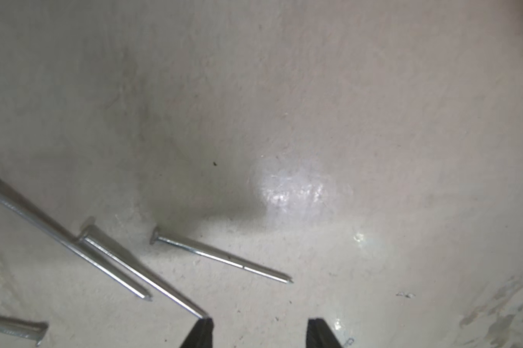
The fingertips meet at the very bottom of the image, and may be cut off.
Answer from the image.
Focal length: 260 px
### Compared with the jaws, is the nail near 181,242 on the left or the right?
Left.

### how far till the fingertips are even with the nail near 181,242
0.028m.

